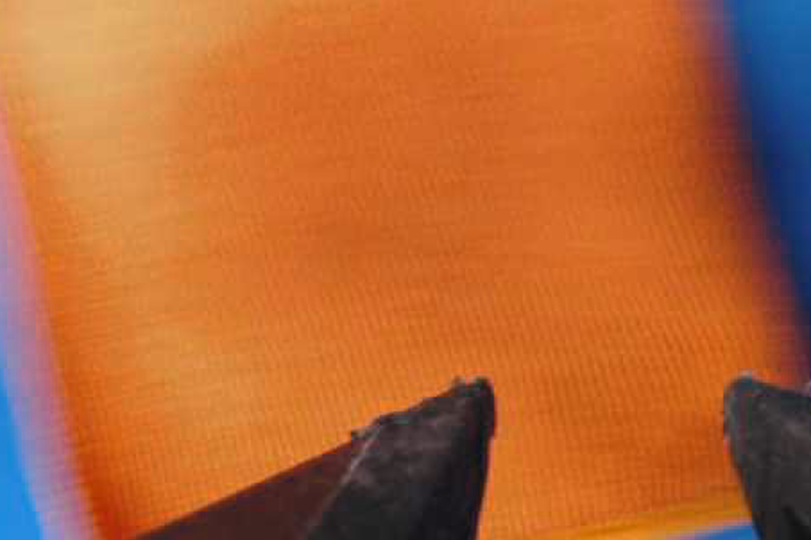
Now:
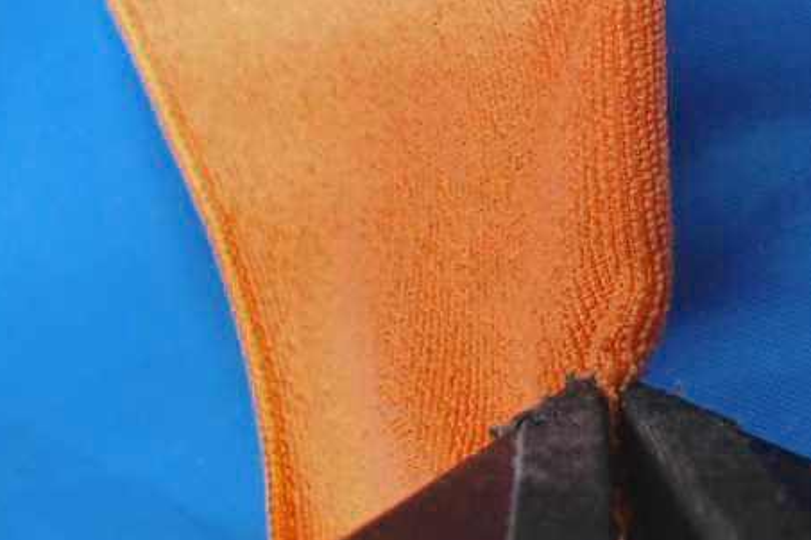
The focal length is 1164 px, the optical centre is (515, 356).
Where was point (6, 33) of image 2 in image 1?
out of view
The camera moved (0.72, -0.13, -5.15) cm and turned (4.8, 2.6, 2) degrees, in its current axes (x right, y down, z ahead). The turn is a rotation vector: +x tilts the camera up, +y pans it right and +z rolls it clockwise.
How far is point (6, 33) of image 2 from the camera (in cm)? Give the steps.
Match in image 1: out of view, so can't triangulate
Depth by eye ≈ 29.2 cm
